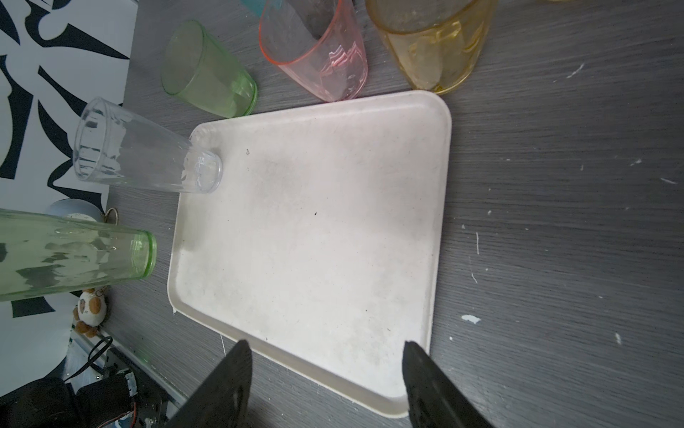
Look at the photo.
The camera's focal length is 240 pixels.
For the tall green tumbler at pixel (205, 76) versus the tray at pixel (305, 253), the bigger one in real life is the tray.
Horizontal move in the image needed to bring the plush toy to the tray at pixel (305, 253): right.
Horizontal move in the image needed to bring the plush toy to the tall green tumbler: right.
